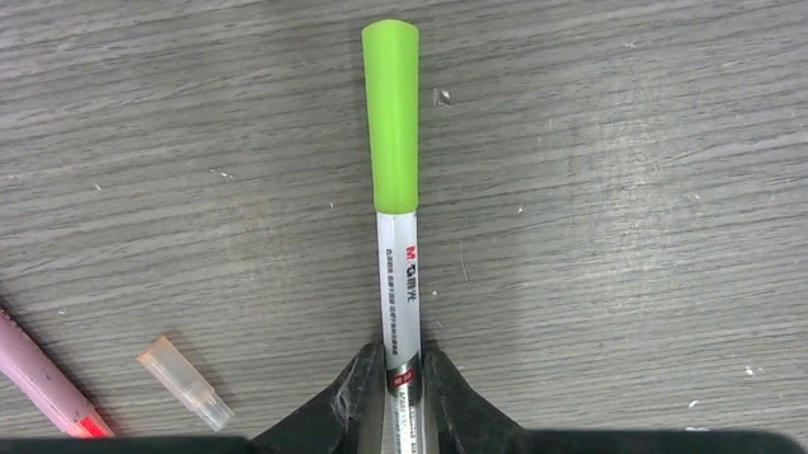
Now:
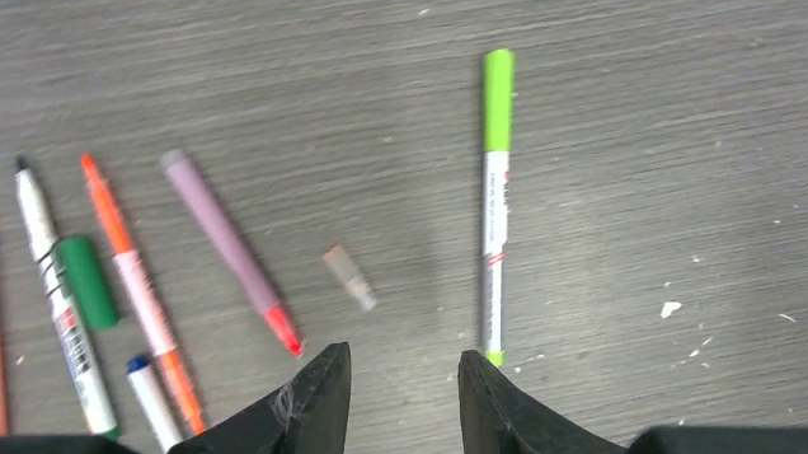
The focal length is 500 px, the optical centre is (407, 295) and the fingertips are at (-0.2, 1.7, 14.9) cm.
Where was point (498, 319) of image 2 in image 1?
out of view
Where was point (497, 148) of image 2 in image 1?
[394, 209]
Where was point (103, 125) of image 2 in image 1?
out of view
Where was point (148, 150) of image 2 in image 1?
out of view
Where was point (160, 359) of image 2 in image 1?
out of view
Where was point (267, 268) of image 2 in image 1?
[67, 362]
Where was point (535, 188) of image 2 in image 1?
[481, 258]
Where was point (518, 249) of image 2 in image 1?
[452, 348]
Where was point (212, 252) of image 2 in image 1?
out of view
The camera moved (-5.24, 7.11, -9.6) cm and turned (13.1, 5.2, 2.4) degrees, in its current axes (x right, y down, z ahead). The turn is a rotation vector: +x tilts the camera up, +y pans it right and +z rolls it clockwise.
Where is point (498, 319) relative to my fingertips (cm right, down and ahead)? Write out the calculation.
Match in image 1: out of view, so can't triangulate
Estimated depth ≈ 23.6 cm
Right of the camera = (x − centre x) × depth ÷ focal length = (498 − 407) × 23.6 ÷ 500 = 4.3 cm
Down from the camera = (y − centre y) × depth ÷ focal length = (319 − 295) × 23.6 ÷ 500 = 1.1 cm
From the fingertips = (right, down, depth) − fingertips = (4.3, 1.1, 23.6) − (-0.2, 1.7, 14.9) = (4.5, -0.6, 8.7) cm
Between the fingers? no
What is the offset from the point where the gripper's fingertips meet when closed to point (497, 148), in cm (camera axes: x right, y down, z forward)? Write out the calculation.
Match in image 1: (394, 209)
Lens distortion: small
Without the rotation = (394, 209) rotated by (-13.1, -5.2, -2.4) degrees = (347, 326)
Parallax in y = 326 − 148 = 178 px
Pixels from centre = 326 − 295 = 31 px
Depth = (focal length × move down − pixels from centre × move ahead) ÷ parallax = (500 × 7.11 − 31 × (-9.6)) ÷ 178 = (3555 − (-297.6)) ÷ 178 = 3852.6 ÷ 178 = 21.6 cm
Right of the camera = (x − centre x) × depth ÷ focal length = (497 − 407) × 21.6 ÷ 500 = 3.9 cm
Down from the camera = (y − centre y) × depth ÷ focal length = (148 − 295) × 21.6 ÷ 500 = -6.4 cm
From the fingertips = (right, down, depth) − fingertips = (3.9, -6.4, 21.6) − (-0.2, 1.7, 14.9) = (4.1, -8.1, 6.7) cm
Between the fingers? no
